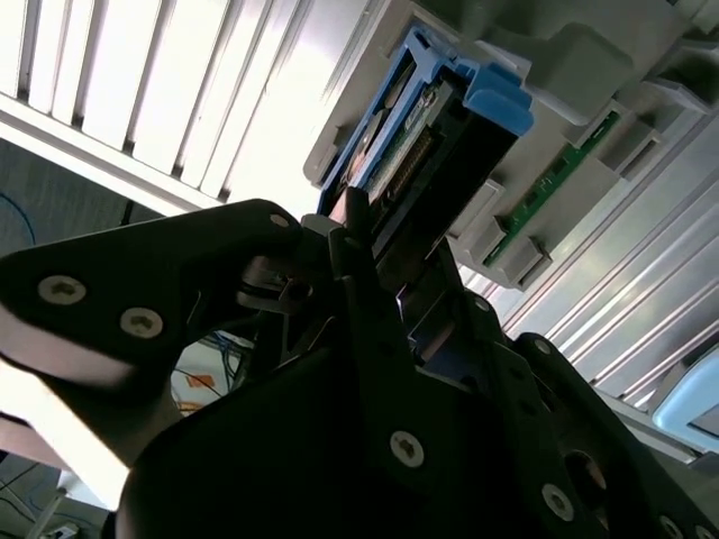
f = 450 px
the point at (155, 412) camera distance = 0.071 m
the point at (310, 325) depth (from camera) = 0.109 m
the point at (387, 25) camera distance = 0.284 m
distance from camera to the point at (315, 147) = 0.328 m
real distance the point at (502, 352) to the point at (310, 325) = 0.046 m
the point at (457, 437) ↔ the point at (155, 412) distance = 0.052 m
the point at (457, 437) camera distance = 0.080 m
